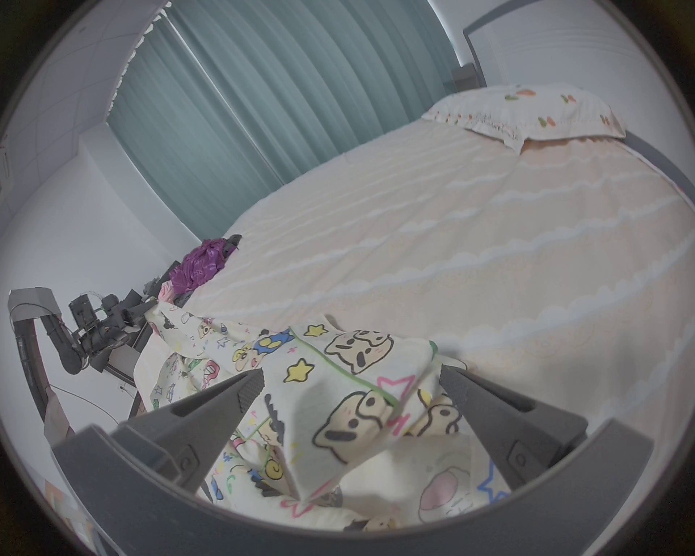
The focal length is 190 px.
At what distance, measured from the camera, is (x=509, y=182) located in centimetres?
18.8

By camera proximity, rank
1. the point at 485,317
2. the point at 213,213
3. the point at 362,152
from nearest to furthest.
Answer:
the point at 485,317
the point at 362,152
the point at 213,213

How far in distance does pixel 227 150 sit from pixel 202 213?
2.998ft

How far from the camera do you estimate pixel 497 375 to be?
9.2 centimetres

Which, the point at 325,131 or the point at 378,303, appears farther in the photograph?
the point at 325,131

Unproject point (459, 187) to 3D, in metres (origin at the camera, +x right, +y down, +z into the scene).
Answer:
(0.165, -0.134, 0.235)

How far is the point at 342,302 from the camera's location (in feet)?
0.670

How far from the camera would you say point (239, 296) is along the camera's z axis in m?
0.355

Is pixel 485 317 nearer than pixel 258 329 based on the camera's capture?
Yes

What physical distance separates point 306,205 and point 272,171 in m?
1.270

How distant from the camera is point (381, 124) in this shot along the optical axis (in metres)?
1.099

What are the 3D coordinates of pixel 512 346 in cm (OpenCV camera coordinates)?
(11.2, 4.6, 9.7)

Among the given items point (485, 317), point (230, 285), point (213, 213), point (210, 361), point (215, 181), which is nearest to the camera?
point (485, 317)

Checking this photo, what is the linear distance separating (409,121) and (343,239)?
1.408 meters

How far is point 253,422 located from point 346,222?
0.315 m

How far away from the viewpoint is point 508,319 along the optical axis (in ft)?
0.357

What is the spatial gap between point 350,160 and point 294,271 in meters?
0.676

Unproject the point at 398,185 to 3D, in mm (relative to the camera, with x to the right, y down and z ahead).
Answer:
(98, -178, 330)

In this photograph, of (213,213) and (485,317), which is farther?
(213,213)

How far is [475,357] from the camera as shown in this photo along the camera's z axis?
10.7cm

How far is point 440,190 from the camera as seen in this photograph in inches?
9.90

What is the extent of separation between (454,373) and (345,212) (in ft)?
1.107

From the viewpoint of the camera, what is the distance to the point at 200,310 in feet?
1.448
